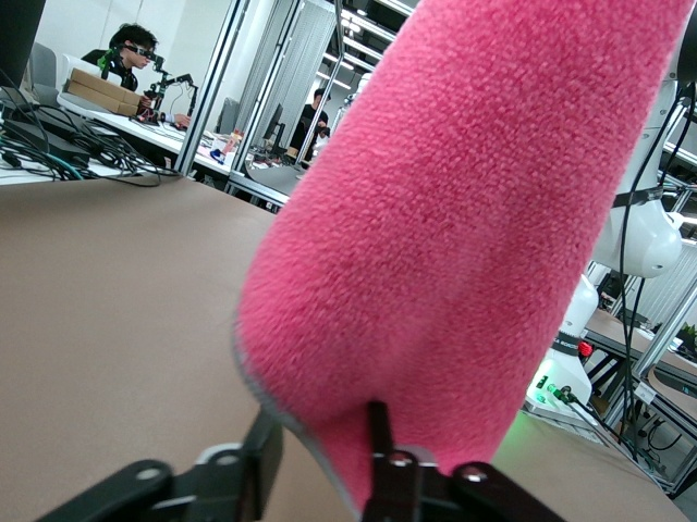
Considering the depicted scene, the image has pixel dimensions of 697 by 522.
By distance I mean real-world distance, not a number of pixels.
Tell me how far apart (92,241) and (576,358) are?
2.775 ft

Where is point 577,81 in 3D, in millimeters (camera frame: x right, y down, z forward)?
(69, -56, 127)

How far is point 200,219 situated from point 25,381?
709 millimetres

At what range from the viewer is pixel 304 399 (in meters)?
0.127

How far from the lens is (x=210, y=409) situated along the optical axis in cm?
40.7

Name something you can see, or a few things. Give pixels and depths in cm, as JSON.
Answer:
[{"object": "towel", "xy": [456, 216], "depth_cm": 12.9}]

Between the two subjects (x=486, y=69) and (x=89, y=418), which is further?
(x=89, y=418)

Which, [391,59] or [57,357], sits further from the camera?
[57,357]

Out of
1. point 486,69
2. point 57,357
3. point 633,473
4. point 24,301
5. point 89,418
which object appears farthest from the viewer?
point 633,473

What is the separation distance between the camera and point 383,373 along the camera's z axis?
0.137m

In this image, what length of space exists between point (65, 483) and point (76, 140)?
104.3cm

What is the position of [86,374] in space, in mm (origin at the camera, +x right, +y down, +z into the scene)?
(-245, 100, 386)

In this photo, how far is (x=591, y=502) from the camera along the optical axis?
1.764 feet

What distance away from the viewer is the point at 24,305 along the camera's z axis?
44.2 centimetres

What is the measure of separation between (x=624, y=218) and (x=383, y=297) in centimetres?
70.2

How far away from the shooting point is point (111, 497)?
0.323ft

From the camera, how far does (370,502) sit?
0.091 meters

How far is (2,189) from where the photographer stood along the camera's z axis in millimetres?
697
